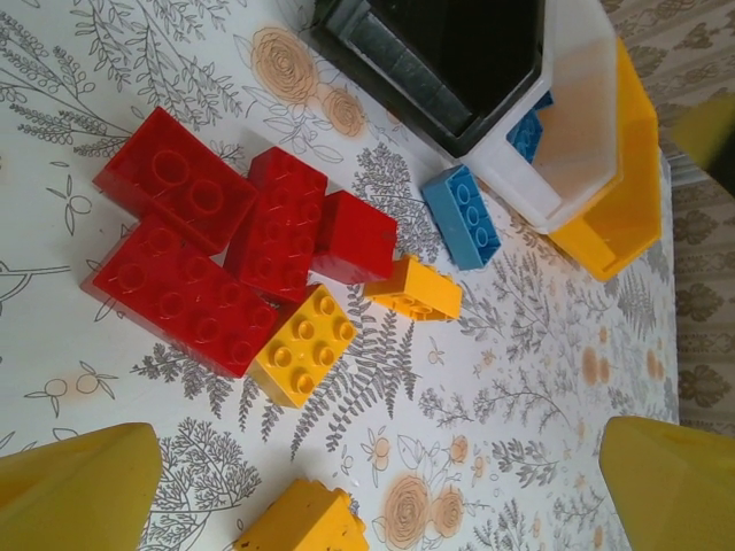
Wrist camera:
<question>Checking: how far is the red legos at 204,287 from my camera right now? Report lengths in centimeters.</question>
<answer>16.7 cm</answer>
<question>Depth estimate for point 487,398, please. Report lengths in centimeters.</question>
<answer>32.3 cm</answer>
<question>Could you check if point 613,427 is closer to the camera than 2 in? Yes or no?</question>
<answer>no</answer>
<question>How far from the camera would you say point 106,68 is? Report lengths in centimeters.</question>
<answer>16.9 cm</answer>
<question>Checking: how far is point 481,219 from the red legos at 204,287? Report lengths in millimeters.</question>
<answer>201 mm</answer>
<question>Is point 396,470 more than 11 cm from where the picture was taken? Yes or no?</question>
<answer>yes</answer>
